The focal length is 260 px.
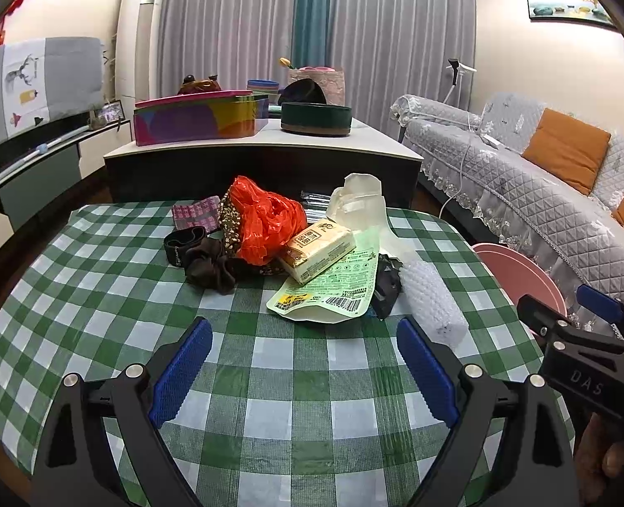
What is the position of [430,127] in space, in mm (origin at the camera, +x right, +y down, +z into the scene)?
(685, -719, 1219)

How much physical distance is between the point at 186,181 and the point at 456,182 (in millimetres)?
1084

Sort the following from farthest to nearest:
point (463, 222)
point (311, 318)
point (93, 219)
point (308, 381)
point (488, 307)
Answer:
point (463, 222)
point (93, 219)
point (488, 307)
point (311, 318)
point (308, 381)

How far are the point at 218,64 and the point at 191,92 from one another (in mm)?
1812

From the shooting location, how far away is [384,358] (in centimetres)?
19.4

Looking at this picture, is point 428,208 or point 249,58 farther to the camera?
point 249,58

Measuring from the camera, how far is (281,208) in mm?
258

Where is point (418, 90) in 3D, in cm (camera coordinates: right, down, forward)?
(98.8, -148.8, 183.5)

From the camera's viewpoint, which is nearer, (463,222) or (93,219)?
(93,219)

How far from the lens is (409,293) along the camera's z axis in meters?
0.225

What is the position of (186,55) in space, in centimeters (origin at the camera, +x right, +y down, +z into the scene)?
(-108.0, -171.7, 150.8)

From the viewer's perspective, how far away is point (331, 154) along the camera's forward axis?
372 millimetres

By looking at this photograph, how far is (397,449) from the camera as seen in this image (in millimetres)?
130

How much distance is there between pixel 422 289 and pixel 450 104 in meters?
2.367

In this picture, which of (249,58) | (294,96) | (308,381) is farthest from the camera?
(249,58)

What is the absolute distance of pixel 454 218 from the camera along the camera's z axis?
107.9 cm

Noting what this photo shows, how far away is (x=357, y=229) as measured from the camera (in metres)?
0.335

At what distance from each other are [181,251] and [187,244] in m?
0.011

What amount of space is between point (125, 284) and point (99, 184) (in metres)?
1.636

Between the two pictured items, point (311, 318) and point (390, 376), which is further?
point (311, 318)

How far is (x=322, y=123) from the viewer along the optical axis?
1.365 ft

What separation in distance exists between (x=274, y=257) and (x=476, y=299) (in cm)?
24.1

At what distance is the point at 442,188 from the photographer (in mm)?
1119
